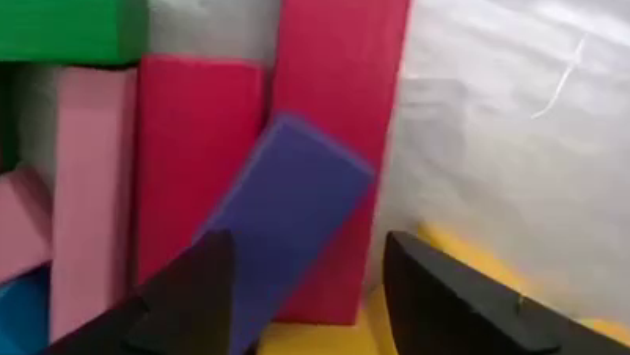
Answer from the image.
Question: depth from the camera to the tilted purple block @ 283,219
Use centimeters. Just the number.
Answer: 11.9

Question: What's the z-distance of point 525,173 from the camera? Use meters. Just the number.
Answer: 0.147

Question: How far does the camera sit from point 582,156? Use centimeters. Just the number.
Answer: 14.8

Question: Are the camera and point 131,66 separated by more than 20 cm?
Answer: Nope

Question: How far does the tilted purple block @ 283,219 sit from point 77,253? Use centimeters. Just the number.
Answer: 5.0

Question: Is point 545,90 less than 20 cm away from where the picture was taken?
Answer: Yep

